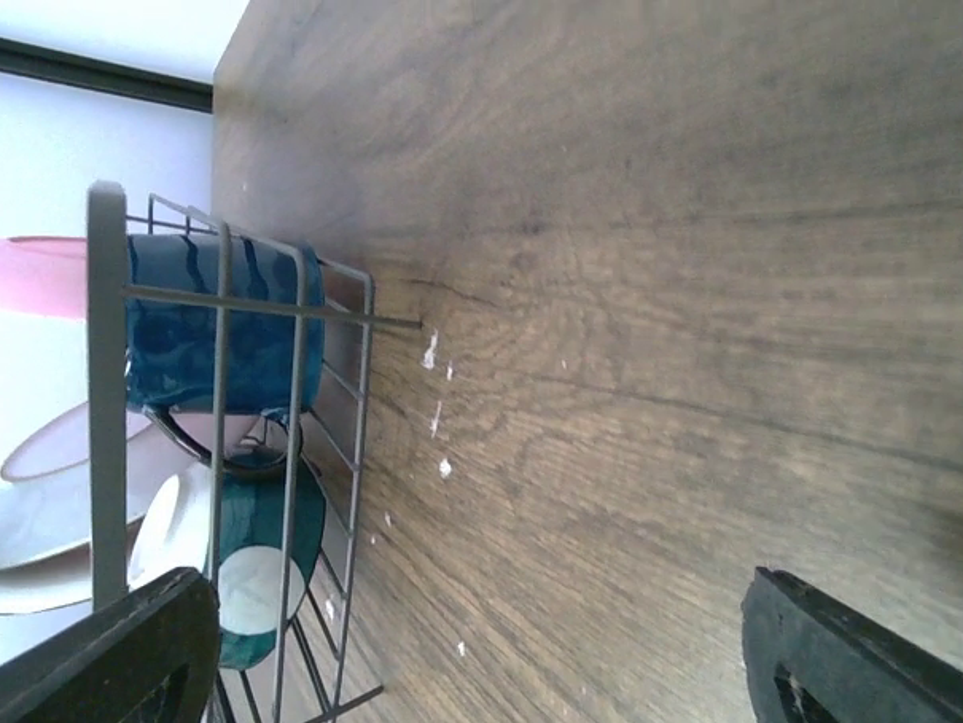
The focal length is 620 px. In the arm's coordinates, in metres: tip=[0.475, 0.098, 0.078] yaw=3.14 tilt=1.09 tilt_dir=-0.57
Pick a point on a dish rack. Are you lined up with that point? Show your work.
Dish rack: pixel (112, 222)
Where the gripper would land if lowered straight down: (735, 559)
Gap right in the image ≈ -0.118 m
Gap up in the image ≈ 0.085 m
Image right, in the arm's axes = (cos(yaw), sin(yaw)) = (cos(3.14), sin(3.14)) = (-1.000, 0.002)
Image up, in the arm's axes = (-sin(yaw), cos(yaw)) = (-0.002, -1.000)
Move = gap right × image right + gap up × image up = -0.118 × (-1.000, 0.002) + 0.085 × (-0.002, -1.000) = (0.118, -0.085) m
New position = tip + move = (0.475, 0.098) + (0.118, -0.085) = (0.593, 0.013) m
Length of the move = √(0.118² + (-0.085)²) = 0.145 m
Lined up (within 0.02 m)? 0.145 ≥ 0.02, so no
